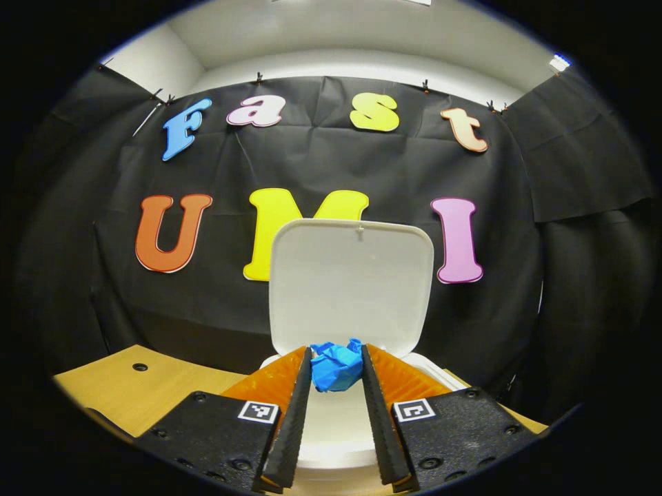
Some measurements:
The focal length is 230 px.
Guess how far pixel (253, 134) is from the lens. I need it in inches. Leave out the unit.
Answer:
27
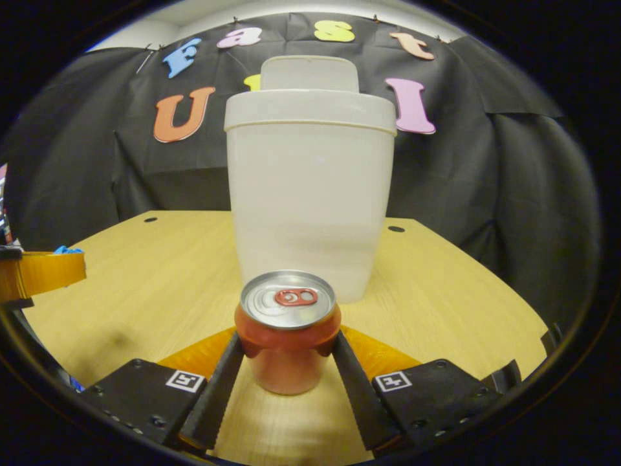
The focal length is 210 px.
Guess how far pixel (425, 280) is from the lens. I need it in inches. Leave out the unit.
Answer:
13
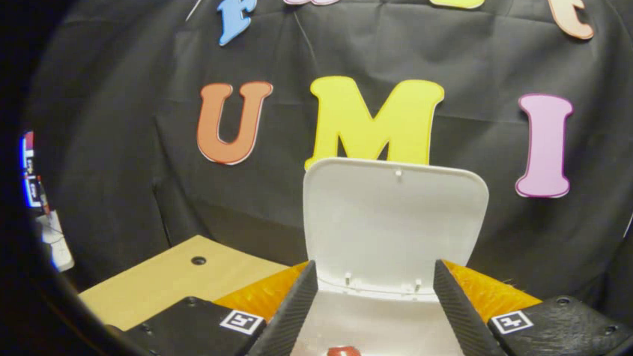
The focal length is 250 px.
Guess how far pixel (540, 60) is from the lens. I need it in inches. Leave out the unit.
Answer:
13
